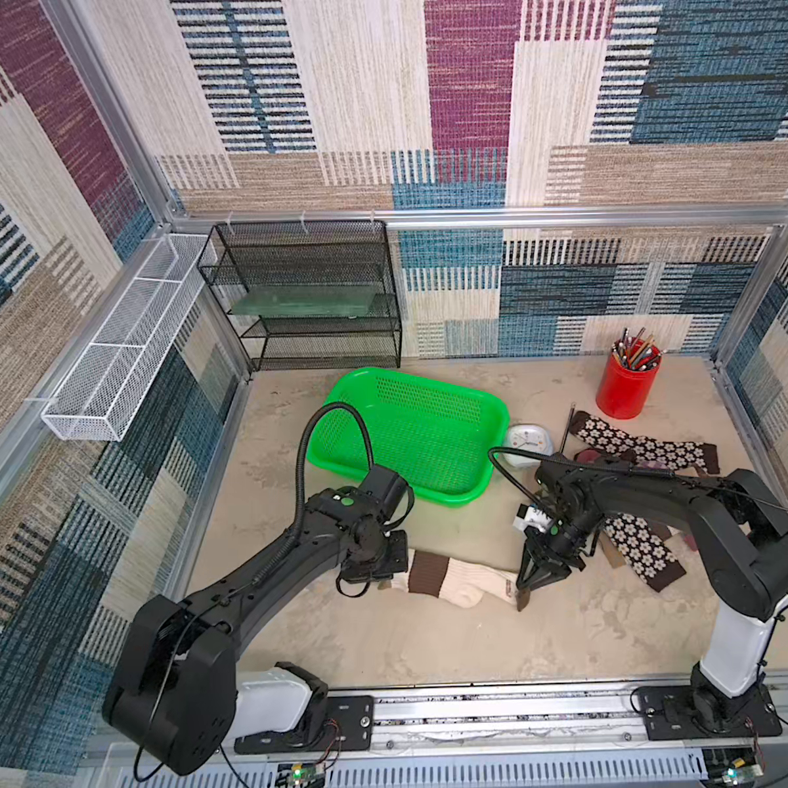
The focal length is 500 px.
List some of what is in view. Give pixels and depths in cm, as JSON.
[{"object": "black wire mesh shelf", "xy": [303, 302], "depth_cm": 96.4}, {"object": "red pencil cup", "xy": [628, 381], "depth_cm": 104.3}, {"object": "green mat on shelf", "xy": [335, 304], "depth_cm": 94.4}]
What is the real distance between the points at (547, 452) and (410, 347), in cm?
44.5
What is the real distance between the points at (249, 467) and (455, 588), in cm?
51.0
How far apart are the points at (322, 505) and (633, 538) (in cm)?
59.3
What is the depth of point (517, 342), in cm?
123.4
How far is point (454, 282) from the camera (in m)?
1.100
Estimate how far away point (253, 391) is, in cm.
118.8
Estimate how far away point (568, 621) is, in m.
0.844
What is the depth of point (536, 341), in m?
1.237
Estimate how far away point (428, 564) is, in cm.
86.9
